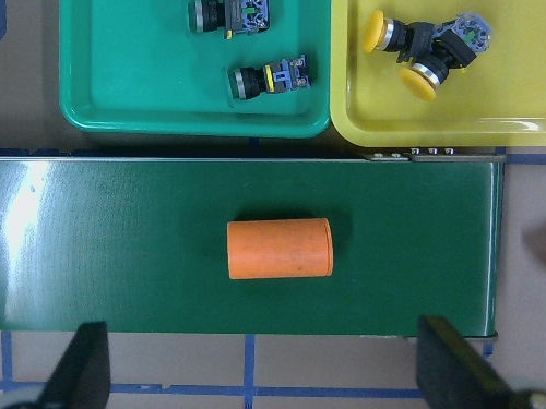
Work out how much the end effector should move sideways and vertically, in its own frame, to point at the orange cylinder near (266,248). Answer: 0.023 m right; 0.049 m down.
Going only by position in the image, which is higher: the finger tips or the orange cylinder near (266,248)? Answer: The orange cylinder near (266,248).
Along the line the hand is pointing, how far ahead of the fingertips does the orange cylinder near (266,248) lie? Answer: 0.238 m.
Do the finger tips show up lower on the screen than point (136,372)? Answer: No.
